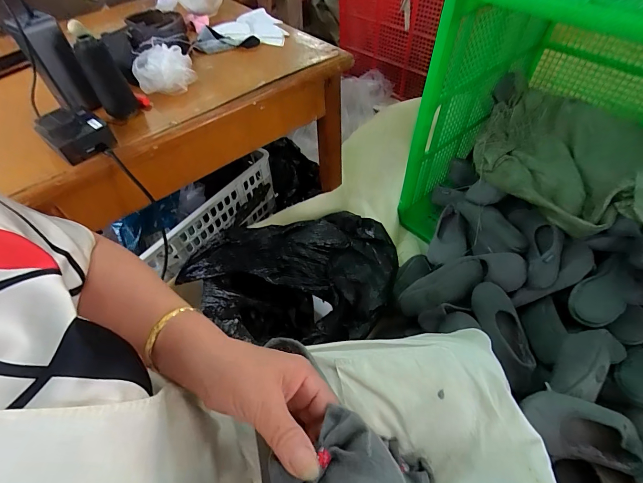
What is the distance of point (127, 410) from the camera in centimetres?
19.5

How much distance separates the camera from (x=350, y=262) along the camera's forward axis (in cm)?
82.4

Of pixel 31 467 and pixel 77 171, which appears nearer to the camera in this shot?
pixel 31 467

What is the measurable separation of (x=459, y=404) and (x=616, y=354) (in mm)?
581

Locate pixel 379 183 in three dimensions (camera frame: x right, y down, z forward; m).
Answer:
(0.225, -0.224, 1.289)

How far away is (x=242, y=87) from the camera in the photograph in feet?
1.869

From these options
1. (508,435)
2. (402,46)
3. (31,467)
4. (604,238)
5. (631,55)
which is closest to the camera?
(31,467)

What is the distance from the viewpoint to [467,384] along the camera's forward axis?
0.393 m

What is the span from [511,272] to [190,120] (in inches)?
30.38

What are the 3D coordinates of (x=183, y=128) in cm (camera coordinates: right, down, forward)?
(-21.4, -17.5, 51.8)

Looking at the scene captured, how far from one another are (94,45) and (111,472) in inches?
20.53

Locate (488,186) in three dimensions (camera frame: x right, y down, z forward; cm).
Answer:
(47.4, -15.6, 94.9)

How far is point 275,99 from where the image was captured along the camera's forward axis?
60.1cm

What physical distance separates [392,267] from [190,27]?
0.718 meters

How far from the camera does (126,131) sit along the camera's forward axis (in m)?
0.499

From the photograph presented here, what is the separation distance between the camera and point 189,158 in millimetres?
564

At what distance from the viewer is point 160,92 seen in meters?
0.556

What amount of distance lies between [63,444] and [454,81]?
928 mm

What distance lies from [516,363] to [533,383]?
0.045 m

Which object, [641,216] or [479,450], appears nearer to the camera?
[479,450]

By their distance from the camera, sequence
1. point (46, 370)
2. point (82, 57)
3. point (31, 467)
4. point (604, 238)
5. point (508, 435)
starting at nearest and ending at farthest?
1. point (31, 467)
2. point (46, 370)
3. point (508, 435)
4. point (82, 57)
5. point (604, 238)

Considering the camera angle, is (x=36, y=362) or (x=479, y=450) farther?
(x=479, y=450)

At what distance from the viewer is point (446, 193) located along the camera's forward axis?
3.485 ft
